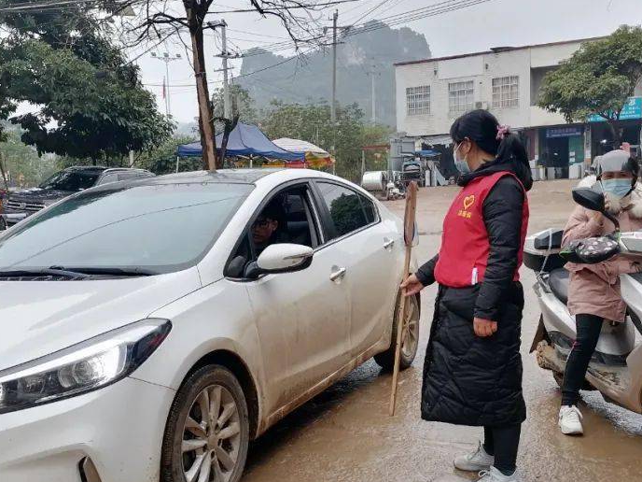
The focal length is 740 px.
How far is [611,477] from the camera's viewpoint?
3.49 metres

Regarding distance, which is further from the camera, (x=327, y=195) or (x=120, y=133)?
(x=120, y=133)

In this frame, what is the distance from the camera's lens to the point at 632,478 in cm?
347

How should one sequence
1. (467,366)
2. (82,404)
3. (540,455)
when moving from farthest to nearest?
(540,455) → (467,366) → (82,404)

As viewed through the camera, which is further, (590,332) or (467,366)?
(590,332)

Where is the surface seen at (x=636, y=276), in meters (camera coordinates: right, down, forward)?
(1.68, 0.19, 3.98)

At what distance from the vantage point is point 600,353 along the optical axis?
418 centimetres

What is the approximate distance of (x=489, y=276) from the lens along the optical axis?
298 centimetres

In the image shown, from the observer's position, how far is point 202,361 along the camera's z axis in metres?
3.08

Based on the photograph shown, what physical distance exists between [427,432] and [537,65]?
4214cm

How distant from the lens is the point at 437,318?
3286 millimetres

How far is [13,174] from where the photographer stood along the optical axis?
59699 millimetres

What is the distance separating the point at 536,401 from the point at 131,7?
38.7 feet

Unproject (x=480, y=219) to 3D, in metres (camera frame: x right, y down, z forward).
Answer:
(0.66, -0.08, 3.08)

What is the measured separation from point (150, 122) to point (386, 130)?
31.7 metres

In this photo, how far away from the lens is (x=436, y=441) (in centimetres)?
402

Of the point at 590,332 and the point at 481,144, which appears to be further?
the point at 590,332

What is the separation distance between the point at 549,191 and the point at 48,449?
30537 mm

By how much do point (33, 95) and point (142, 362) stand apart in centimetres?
1709

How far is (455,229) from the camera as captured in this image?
3.17 meters

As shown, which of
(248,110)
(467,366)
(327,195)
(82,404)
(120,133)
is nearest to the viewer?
(82,404)

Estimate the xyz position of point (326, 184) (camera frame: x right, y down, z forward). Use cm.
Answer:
(3, -35, 472)

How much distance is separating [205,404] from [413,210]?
4.90 ft
